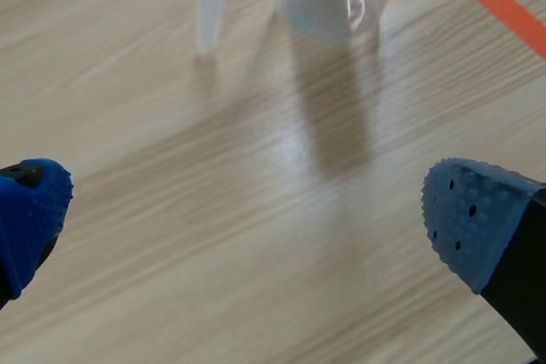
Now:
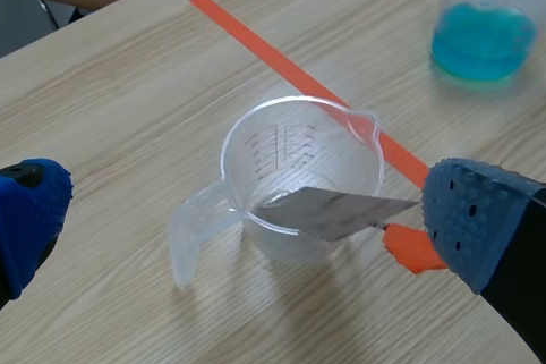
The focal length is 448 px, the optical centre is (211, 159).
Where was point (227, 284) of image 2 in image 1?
[249, 57]
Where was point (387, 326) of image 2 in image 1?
[403, 106]
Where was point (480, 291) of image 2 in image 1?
on the gripper
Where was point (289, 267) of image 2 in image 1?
[313, 48]
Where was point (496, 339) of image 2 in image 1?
[511, 127]
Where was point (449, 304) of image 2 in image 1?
[470, 94]
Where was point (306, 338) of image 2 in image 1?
[319, 108]
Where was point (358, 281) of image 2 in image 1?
[381, 67]
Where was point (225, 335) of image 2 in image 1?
[241, 98]
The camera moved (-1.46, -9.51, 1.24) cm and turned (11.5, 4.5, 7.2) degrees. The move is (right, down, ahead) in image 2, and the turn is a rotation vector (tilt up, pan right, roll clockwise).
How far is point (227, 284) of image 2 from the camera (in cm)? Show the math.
Match in image 1: (249, 57)
Lens distortion: small
Without the rotation = (249, 57) rotated by (-11.5, -4.5, -7.2) degrees = (206, 147)
Shift in y = 147 - 284 = -137 px
Pixels from centre = 147 - 159 = -12 px
Depth = (focal length * move down - pixels from centre * move ahead) / shift = (448 * (-9.51) - (-12) * 1.24) / (-137) = (-4260.48 - (-14.88)) / (-137) = -4245.6 / (-137) = 31.0 cm
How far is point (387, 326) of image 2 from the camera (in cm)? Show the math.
Match in image 1: (403, 106)
Lens distortion: small
Without the rotation = (403, 106) rotated by (-11.5, -4.5, -7.2) degrees = (359, 176)
Shift in y = 176 - 326 = -150 px
Pixels from centre = 176 - 159 = 17 px
Depth = (focal length * move down - pixels from centre * move ahead) / shift = (448 * (-9.51) - 17 * 1.24) / (-150) = (-4260.48 - 21.08) / (-150) = -4281.56 / (-150) = 28.5 cm
